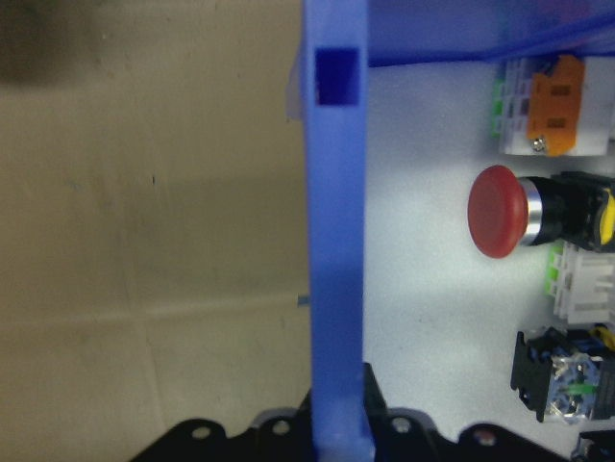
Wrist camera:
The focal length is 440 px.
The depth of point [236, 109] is 33.4 centimeters.
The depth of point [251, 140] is 34.1 centimeters.
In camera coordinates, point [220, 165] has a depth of 34.4 centimeters.
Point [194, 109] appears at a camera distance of 33.2 centimeters.
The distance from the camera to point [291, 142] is 34.4 centimeters.
